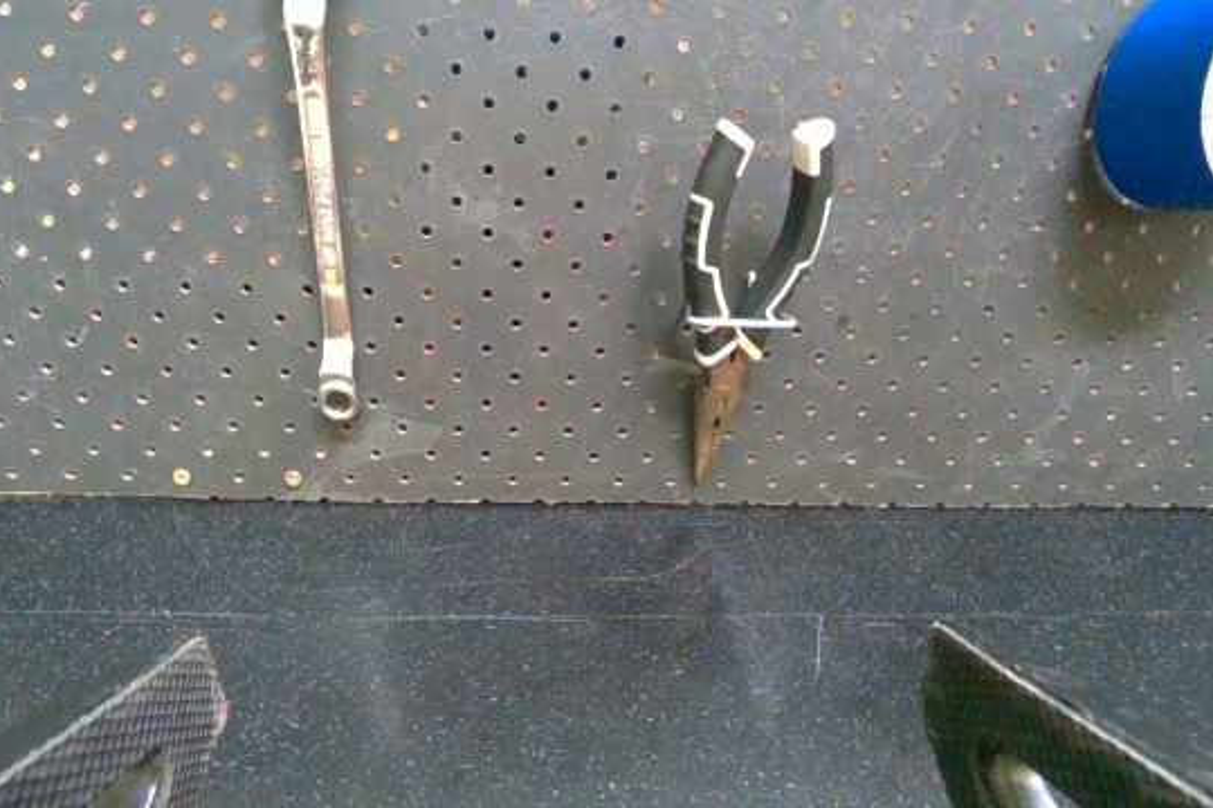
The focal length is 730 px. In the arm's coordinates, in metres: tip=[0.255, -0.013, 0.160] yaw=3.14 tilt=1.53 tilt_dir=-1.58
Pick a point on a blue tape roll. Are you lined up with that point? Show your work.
Blue tape roll: pixel (1198, 102)
Spot straight below the gripper: below the image
Gap right in the image ≈ 0.224 m
Gap up in the image ≈ 0.243 m
Image right, in the arm's axes = (cos(yaw), sin(yaw)) = (cos(3.14), sin(3.14)) = (-1.000, 0.002)
Image up, in the arm's axes = (-sin(yaw), cos(yaw)) = (-0.002, -1.000)
Move = gap right × image right + gap up × image up = 0.224 × (-1.000, 0.002) + 0.243 × (-0.002, -1.000) = (-0.224, -0.243) m
Goal = tip + move = (0.255, -0.013) + (-0.224, -0.243) = (0.031, -0.256) m
Length of the move = √((-0.224)² + (-0.243)²) = 0.330 m
Lined up (within 0.02 m)? 0.330 ≥ 0.02, so no
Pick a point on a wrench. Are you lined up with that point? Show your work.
Wrench: pixel (320, 203)
Spot straight below the gripper: below the image
Gap right in the image ≈ -0.110 m
Gap up in the image ≈ 0.224 m
Image right, in the arm's axes = (cos(yaw), sin(yaw)) = (cos(3.14), sin(3.14)) = (-1.000, 0.002)
Image up, in the arm's axes = (-sin(yaw), cos(yaw)) = (-0.002, -1.000)
Move = gap right × image right + gap up × image up = -0.110 × (-1.000, 0.002) + 0.224 × (-0.002, -1.000) = (0.110, -0.224) m
Goal = tip + move = (0.255, -0.013) + (0.110, -0.224) = (0.365, -0.237) m
Length of the move = √(0.110² + (-0.224)²) = 0.250 m
Lined up (within 0.02 m)? 0.250 ≥ 0.02, so no
